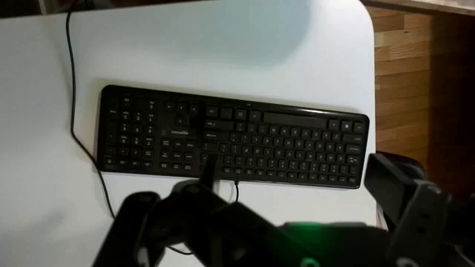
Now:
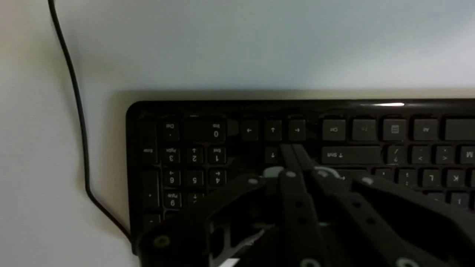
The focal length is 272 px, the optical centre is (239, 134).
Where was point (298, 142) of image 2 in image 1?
[194, 115]
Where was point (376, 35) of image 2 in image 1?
[236, 68]
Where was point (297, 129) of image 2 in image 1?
[194, 109]
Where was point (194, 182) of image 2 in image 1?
[137, 131]
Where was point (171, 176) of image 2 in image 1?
[124, 126]
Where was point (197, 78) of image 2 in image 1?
[144, 76]
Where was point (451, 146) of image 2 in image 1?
[266, 125]
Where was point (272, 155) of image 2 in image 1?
[179, 121]
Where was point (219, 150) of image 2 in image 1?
[152, 115]
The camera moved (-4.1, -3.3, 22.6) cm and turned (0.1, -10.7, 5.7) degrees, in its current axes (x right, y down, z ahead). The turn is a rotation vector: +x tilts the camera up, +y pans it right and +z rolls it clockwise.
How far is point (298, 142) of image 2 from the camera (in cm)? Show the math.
In image 1: (194, 115)
Lens distortion: small
Without the rotation = (194, 115) rotated by (-0.1, 10.7, -5.7) degrees = (244, 118)
Disparity in x = 244 - 298 = -54 px
Pixels from centre = 244 - 239 = 5 px
Depth = (focal length * move right - pixels from centre * move ahead) / disparity = (272 * (-4.1) - 5 * 22.6) / (-54) = (-1115.2 - 113) / (-54) = -1228.2 / (-54) = 22.7 cm
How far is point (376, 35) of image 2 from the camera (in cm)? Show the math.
In image 1: (236, 68)
Lens distortion: small
Without the rotation = (236, 68) rotated by (-0.1, 10.7, -5.7) degrees = (281, 66)
Disparity in x = 281 - 376 = -95 px
Pixels from centre = 281 - 239 = 42 px
Depth = (focal length * move right - pixels from centre * move ahead) / disparity = (272 * (-4.1) - 42 * 22.6) / (-95) = (-1115.2 - 949.2) / (-95) = -2064.4 / (-95) = 21.7 cm
